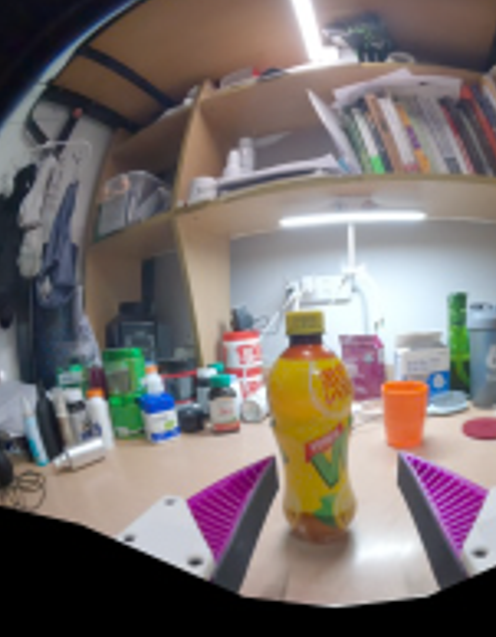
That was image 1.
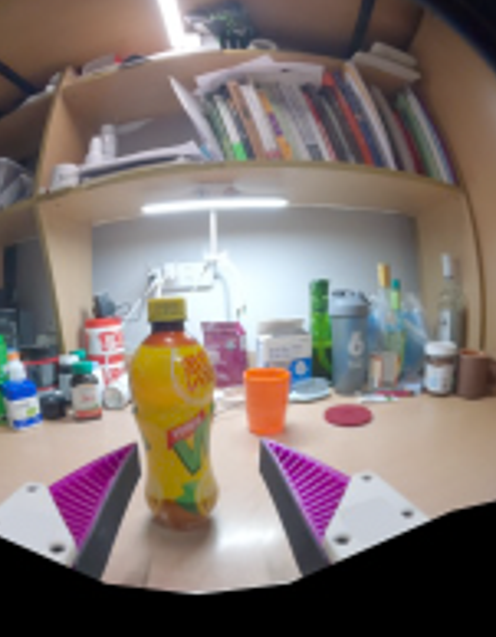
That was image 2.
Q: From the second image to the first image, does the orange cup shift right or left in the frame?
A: Right.
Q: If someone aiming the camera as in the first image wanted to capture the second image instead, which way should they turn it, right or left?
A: Right.
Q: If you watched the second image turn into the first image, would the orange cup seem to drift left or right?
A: Right.
